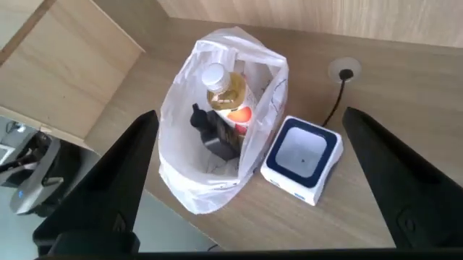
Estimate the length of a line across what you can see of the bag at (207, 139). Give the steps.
Physical size ~ 32.5 cm
Edge pixels: (178, 199), (257, 40)
Apparent size = sqrt((257 - 178)**2 + (199 - 40)**2) = 178 px
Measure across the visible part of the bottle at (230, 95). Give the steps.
Physical size ~ 6.8 cm
Edge pixels: (215, 111), (245, 81)
Apparent size = sqrt((245 - 215)**2 + (111 - 81)**2) = 42 px
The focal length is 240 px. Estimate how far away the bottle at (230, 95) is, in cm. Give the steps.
Distance = focal length * physical size / apparent size = 240 * 6.8 / 42 = 38.9 cm
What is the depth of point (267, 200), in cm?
41.0
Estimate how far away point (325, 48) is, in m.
0.499
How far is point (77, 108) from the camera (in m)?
0.642
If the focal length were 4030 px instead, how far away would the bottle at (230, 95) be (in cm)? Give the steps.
Distance = focal length * physical size / apparent size = 4030 * 6.8 / 42 = 652.5 cm
